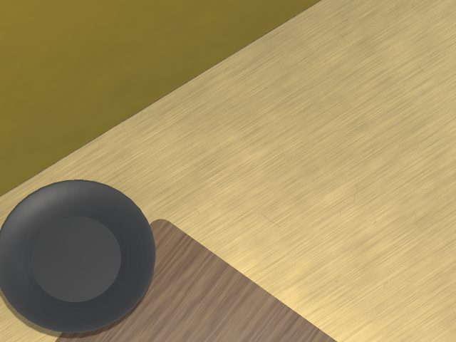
> Next, the distance between the plate at (75, 256) and the spot at (382, 192).
roughly 1.0 feet
> Next, the distance between the spot at (65, 237) and the spot at (251, 249).
roughly 0.6 feet
> Next, the distance between the spot at (117, 301) and the spot at (416, 335).
roughly 1.0 feet
> Next, the distance between the spot at (63, 192) and the spot at (122, 273).
roughly 0.3 feet
> Camera-to-plate at (75, 256) range?
It's about 5.2 feet away.
